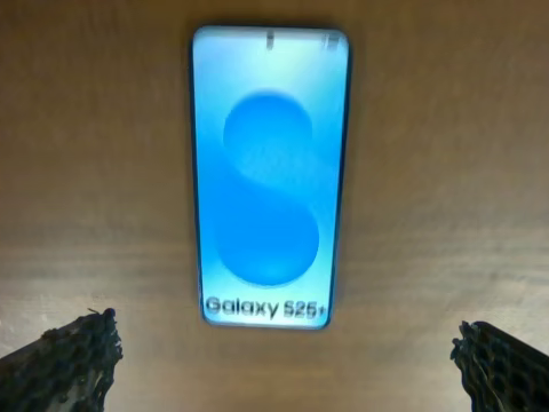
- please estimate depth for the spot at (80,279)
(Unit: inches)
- Approx. 8.8 inches
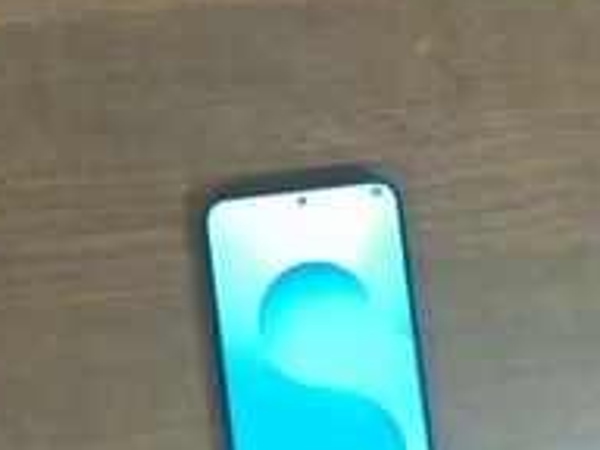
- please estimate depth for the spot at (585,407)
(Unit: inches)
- Approx. 16.0 inches
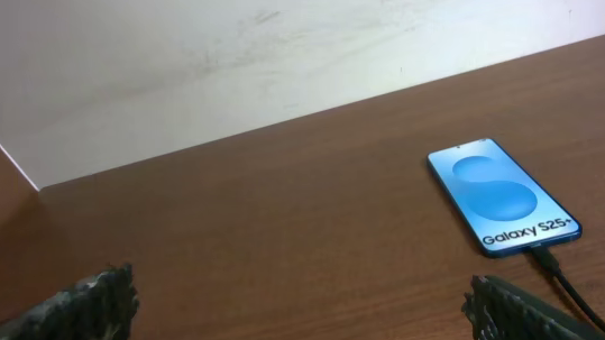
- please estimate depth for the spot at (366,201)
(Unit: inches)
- Approx. 15.6 inches
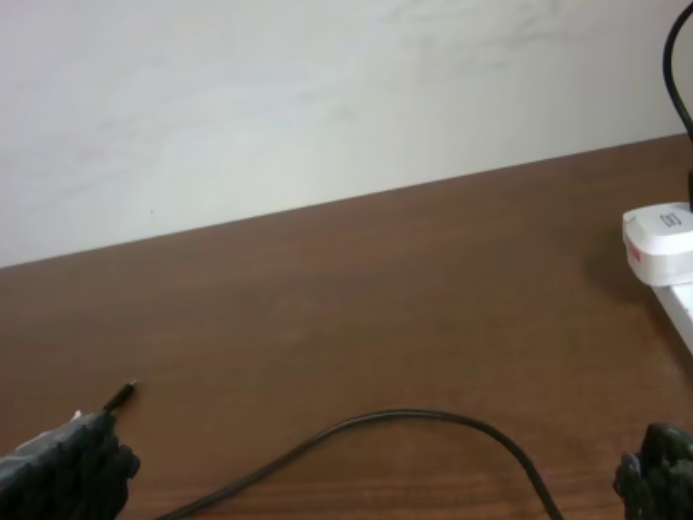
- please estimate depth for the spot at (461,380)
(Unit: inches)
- Approx. 13.5 inches
